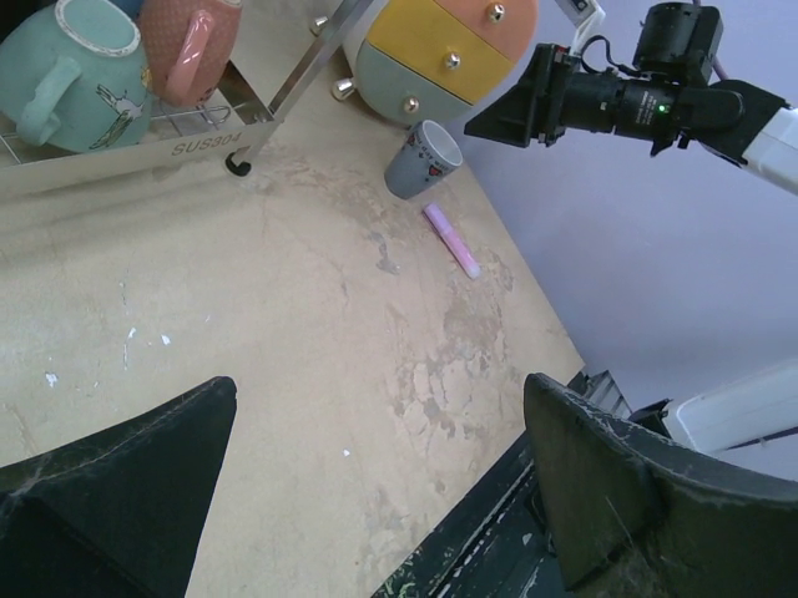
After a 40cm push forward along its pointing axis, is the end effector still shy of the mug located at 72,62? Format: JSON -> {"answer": false}
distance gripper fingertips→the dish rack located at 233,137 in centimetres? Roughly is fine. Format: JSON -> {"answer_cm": 31}
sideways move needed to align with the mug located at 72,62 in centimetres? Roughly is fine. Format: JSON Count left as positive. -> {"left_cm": 18}
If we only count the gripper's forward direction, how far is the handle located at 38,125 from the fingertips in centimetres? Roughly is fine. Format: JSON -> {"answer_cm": 17}
